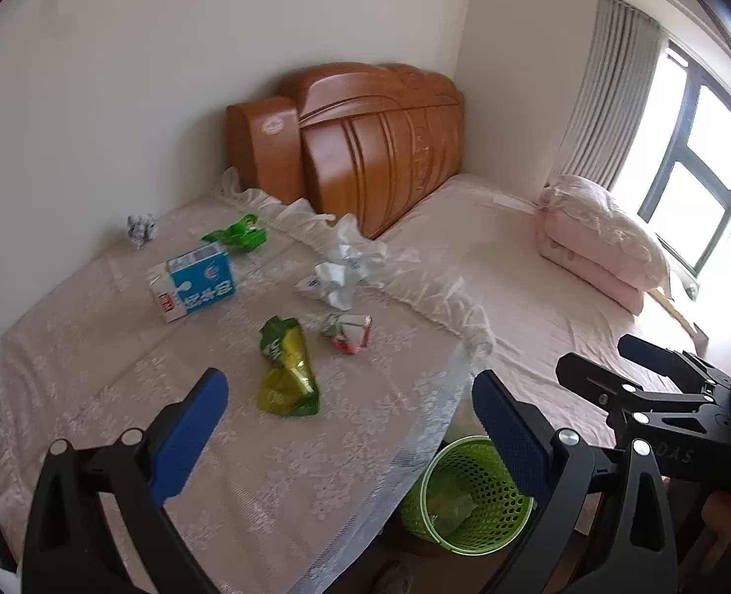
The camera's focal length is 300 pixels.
Q: From the camera, how far is the surface at (209,500), in cm? Answer in JSON.
A: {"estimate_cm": 20.4}
Q: Now determine: the surface at (316,68) or the surface at (583,189), which is farther from the camera? Answer in JSON.
A: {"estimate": "surface at (583,189)"}
Q: How far off is the surface at (393,62) from whoever took this picture, in cm? Answer in JSON.
A: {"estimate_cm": 87.9}
Q: How far into the scene is the surface at (152,145), counting from the camera, in cm? Answer in JSON.
A: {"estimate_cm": 40.7}
Q: Is the surface at (436,149) or the surface at (194,368) the nearer one? Answer in JSON.
A: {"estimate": "surface at (194,368)"}
